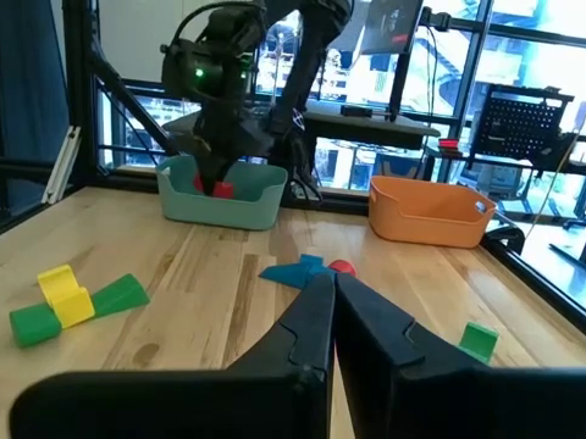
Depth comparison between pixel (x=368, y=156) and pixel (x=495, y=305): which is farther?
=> pixel (x=368, y=156)
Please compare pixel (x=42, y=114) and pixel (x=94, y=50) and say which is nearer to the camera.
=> pixel (x=94, y=50)
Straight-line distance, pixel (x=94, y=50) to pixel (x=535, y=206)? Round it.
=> 3.8 meters
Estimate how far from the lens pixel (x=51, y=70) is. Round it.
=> 2.5 meters
